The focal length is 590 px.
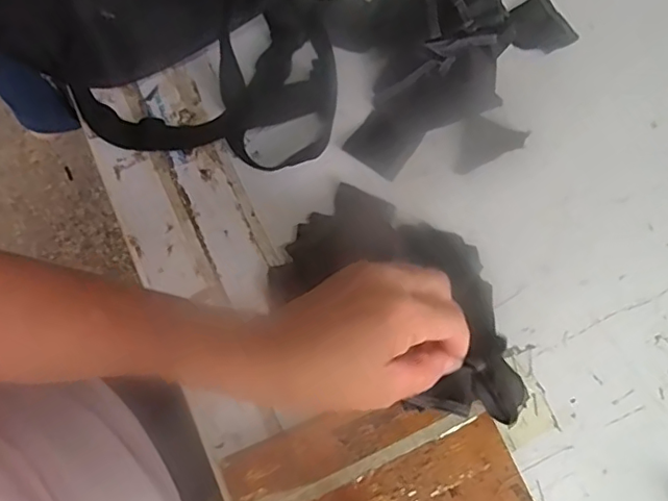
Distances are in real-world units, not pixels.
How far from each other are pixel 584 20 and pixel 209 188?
1.150 feet

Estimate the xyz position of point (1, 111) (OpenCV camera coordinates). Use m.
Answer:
(-0.760, -0.316, 1.361)

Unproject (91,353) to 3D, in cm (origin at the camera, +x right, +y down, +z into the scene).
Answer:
(-12.8, 5.4, 30.8)

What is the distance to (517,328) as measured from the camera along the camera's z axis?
42.0 cm

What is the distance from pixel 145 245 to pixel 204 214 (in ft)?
0.164

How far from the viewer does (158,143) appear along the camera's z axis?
1.464ft

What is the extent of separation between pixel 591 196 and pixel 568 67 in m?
0.113

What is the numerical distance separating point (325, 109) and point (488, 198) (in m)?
0.144

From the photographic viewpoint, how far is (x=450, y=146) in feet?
1.522

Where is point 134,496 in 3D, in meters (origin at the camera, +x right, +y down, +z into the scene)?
(-0.127, 0.157, 0.370)

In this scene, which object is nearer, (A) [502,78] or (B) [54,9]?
(B) [54,9]

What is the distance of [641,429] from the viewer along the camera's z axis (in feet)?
1.319

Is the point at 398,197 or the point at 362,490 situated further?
the point at 398,197

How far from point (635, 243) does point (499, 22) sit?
8.11 inches

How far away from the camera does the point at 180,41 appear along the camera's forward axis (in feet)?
1.520

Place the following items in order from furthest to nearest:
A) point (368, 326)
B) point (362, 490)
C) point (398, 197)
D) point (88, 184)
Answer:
point (88, 184)
point (398, 197)
point (362, 490)
point (368, 326)

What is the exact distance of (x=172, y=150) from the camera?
0.457m

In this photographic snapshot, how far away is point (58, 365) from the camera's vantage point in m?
0.309

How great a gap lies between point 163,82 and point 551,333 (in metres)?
0.362

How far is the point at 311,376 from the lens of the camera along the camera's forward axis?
277 mm

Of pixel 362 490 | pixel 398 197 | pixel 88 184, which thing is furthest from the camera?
pixel 88 184

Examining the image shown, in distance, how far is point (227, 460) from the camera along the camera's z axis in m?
0.389

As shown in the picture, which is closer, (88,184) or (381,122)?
(381,122)
